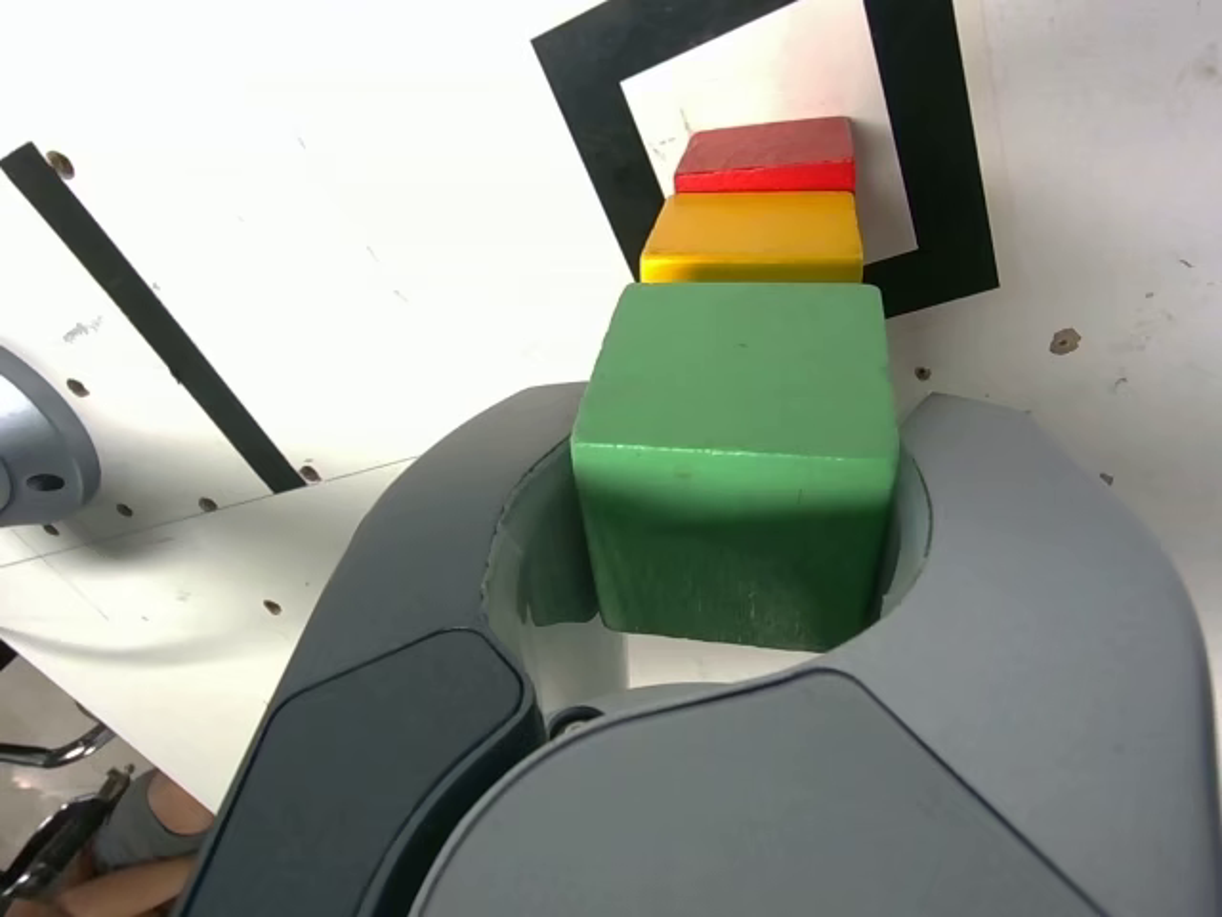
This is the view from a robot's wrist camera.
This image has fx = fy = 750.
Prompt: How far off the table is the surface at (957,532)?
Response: around 15.0 cm

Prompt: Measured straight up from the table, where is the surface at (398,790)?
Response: around 18.4 cm

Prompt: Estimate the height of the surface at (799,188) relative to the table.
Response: around 4.2 cm

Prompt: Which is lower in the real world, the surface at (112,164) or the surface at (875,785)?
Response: the surface at (112,164)

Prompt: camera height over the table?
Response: around 21.2 cm

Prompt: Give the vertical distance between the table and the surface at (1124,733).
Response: around 17.3 cm

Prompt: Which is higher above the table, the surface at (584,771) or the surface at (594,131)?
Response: the surface at (584,771)

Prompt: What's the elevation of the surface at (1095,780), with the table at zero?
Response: around 17.7 cm

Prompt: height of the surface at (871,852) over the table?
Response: around 18.5 cm

